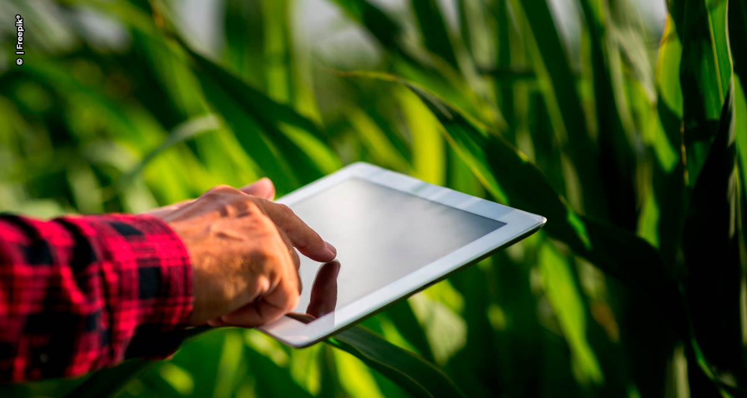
[request] What's the real length of the tablet at (385, 244), longest dimension? A rough figure will do.
[reply] 240 mm
[request] What's the real length of the shirt cuff, longest dimension? A rough figure will do.
[reply] 97 mm
[request] Estimate the camera's range to the shirt cuff. A rough figure will do.
[reply] 598 mm
[request] Report the depth value at the tablet at (385, 244). A rough figure will do.
[reply] 738 mm
[request] Find the distance between the green leaf at (553, 206) and the camera. A rough figure will do.
[reply] 722 mm
